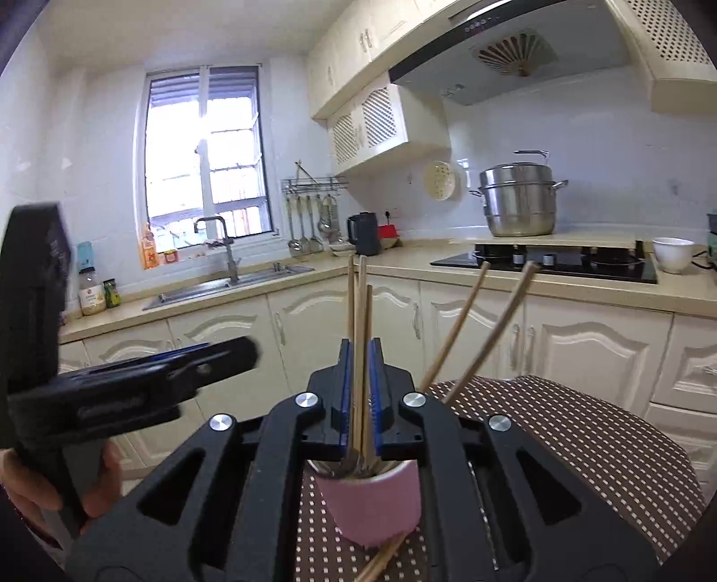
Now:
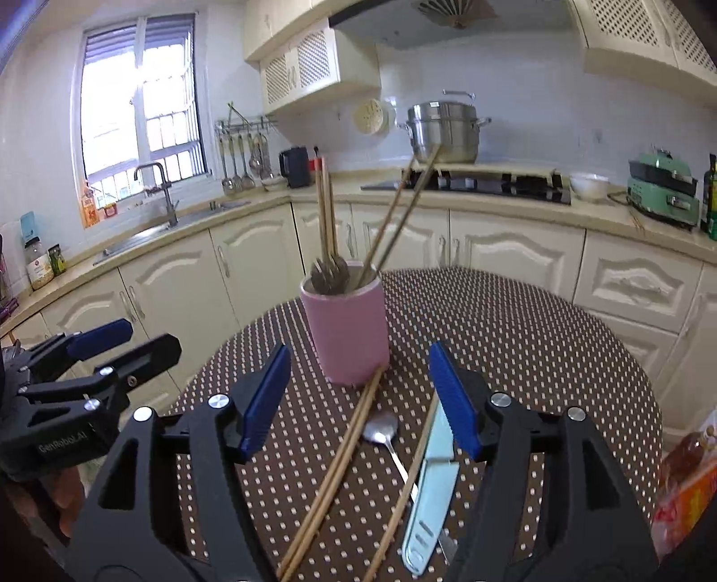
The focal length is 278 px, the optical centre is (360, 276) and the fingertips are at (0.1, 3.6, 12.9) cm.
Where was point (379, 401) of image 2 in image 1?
[389, 573]
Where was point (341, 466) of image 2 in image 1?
out of view
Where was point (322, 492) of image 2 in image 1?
out of view
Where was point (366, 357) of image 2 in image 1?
[386, 526]
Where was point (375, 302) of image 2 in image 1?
[405, 482]
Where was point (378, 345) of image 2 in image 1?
[403, 518]
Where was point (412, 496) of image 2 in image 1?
out of view
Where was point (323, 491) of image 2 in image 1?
out of view
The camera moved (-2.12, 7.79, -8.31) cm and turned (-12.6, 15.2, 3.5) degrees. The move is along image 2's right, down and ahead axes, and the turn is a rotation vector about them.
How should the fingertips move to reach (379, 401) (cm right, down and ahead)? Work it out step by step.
Match in image 1: (389, 573)
Lens distortion: too large to triangulate
Depth by eye ≈ 25.5 cm
Right of the camera ≈ 1.9 cm
Down from the camera ≈ 12.4 cm
Offset = (right, down, depth) - fingertips = (1.9, 12.4, 25.5) - (0.1, 3.6, 12.9) = (1.8, 8.8, 12.6) cm
Between the fingers? no
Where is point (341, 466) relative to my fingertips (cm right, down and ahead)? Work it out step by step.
Match in image 1: out of view, so can't triangulate
Depth by eye ≈ 18.4 cm
Right of the camera ≈ -1.5 cm
Down from the camera ≈ 15.3 cm
Offset = (right, down, depth) - fingertips = (-1.5, 15.3, 18.4) - (0.1, 3.6, 12.9) = (-1.6, 11.7, 5.5) cm
Between the fingers? no
